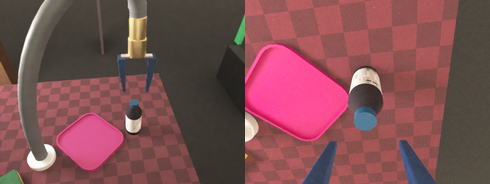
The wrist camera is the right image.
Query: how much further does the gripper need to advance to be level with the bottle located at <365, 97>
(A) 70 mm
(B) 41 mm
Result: A
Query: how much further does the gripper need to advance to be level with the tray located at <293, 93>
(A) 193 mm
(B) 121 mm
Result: A
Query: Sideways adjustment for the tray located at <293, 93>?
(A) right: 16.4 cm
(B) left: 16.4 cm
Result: B
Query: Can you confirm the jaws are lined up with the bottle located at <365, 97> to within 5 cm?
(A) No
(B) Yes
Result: B
